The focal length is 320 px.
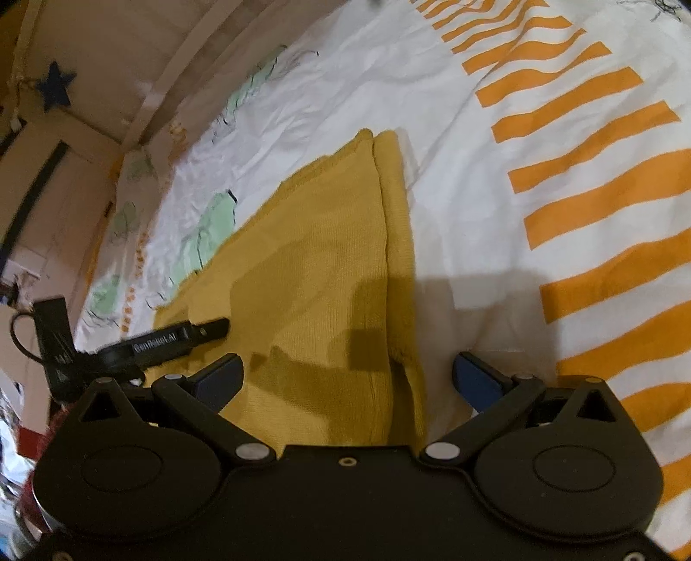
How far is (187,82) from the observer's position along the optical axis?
86.3 cm

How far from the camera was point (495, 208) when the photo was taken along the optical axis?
127 mm

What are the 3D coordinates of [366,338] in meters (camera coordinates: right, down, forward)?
(0.007, 0.024, 0.139)

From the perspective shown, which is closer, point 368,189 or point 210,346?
point 368,189

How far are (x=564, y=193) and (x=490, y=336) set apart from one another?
66mm

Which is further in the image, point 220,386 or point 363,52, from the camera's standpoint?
point 363,52

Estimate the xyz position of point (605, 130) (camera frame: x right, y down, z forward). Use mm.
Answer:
(111, -66, 95)

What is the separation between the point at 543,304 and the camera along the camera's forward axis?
10.1 cm

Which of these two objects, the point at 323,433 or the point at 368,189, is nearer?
the point at 323,433

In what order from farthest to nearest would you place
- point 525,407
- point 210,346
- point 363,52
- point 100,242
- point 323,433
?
point 100,242
point 363,52
point 210,346
point 323,433
point 525,407

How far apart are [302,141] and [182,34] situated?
0.94 metres

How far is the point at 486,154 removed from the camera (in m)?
0.14

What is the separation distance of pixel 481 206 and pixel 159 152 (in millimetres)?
1113

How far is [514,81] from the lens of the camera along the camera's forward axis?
134mm

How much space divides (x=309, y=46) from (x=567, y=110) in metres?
0.46

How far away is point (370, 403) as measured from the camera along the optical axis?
12.7 cm

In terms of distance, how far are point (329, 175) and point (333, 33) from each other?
0.33m

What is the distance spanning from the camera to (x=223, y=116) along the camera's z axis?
25.60 inches

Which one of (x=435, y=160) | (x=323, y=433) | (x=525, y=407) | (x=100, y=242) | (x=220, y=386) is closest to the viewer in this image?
(x=525, y=407)

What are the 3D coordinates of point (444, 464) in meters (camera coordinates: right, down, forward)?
(0.018, 0.035, 0.052)

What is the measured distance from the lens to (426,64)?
194 mm

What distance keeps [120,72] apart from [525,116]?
1311mm

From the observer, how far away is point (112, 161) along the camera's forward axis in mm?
1017
